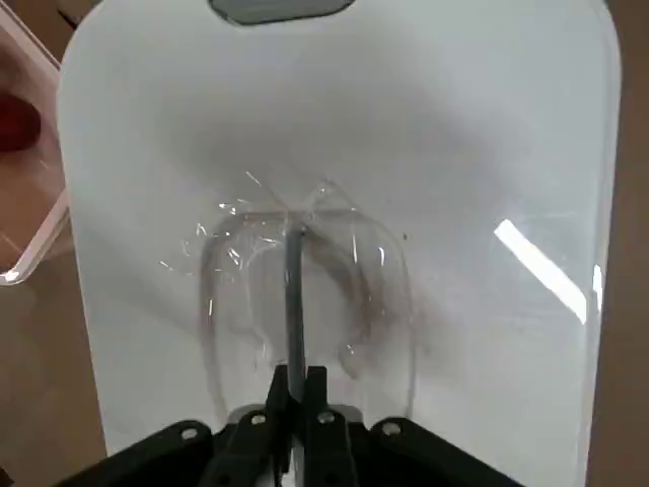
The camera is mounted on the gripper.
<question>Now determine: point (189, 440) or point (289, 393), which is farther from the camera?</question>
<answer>Point (289, 393) is more distant.</answer>
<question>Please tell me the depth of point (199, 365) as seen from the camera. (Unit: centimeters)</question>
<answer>The depth is 19.1 centimetres.</answer>
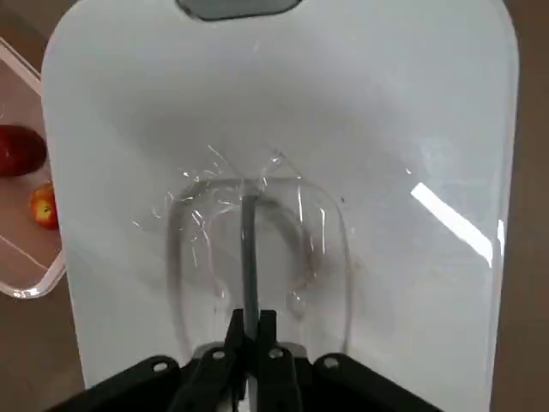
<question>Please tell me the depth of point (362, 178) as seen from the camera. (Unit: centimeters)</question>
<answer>The depth is 16.9 centimetres.</answer>
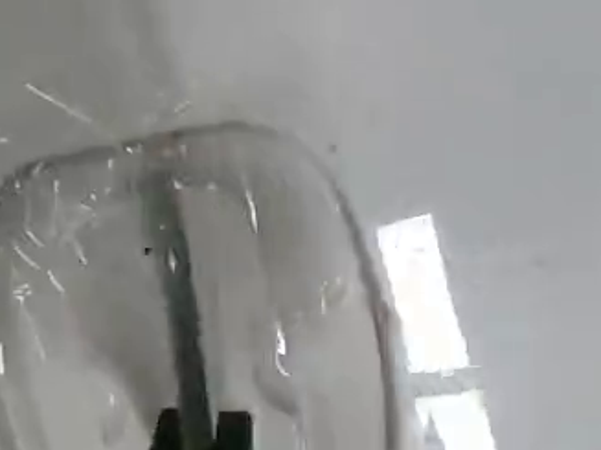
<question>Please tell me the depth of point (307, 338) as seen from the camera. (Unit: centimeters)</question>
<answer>The depth is 17.9 centimetres.</answer>
